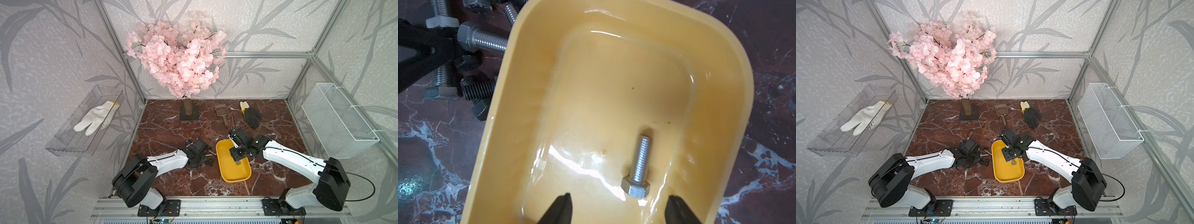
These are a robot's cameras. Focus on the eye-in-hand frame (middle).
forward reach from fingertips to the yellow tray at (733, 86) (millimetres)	60
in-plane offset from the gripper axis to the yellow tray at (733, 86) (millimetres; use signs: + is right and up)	79, 31
